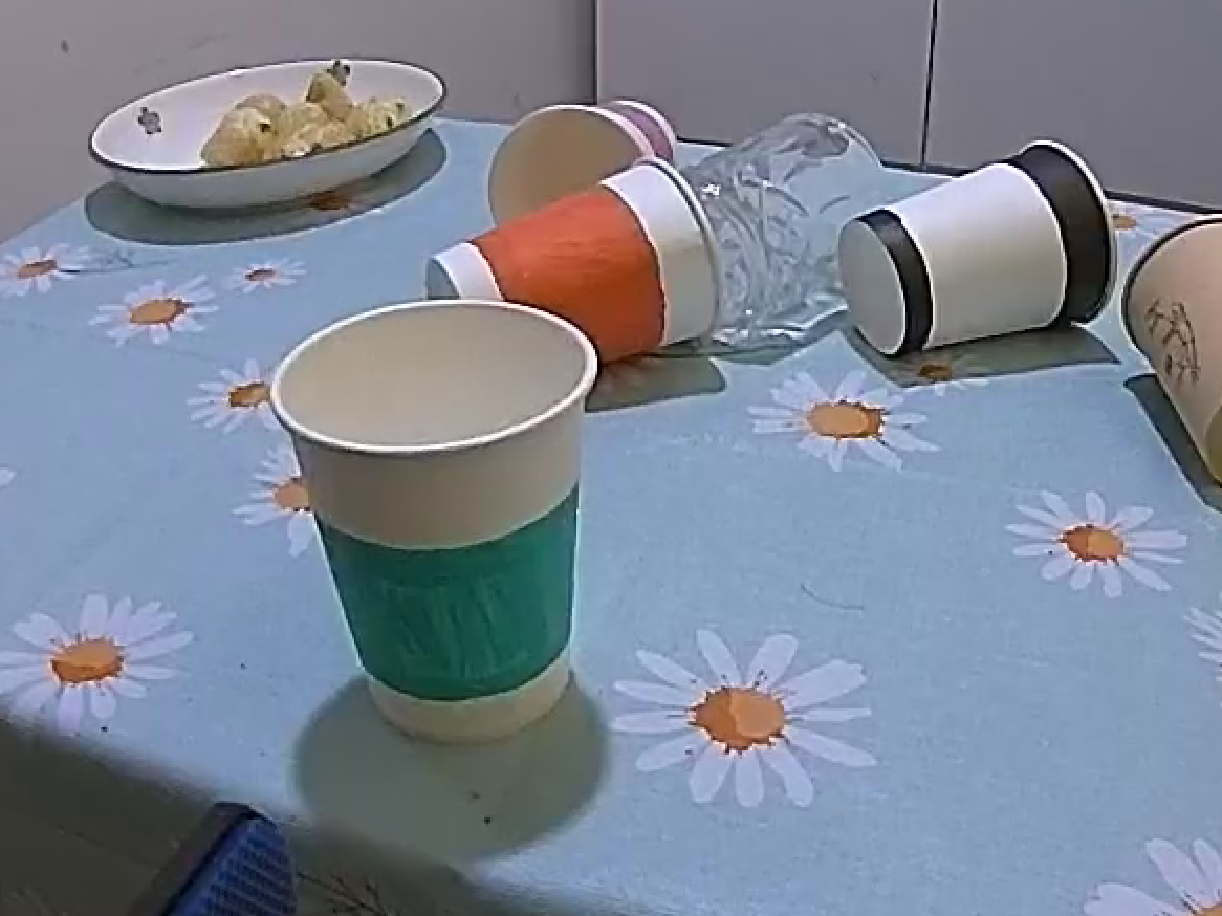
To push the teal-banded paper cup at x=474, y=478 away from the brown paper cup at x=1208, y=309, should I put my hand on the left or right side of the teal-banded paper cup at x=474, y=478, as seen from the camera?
Right.

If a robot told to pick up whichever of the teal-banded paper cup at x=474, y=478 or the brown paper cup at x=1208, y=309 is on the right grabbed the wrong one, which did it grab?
The teal-banded paper cup.

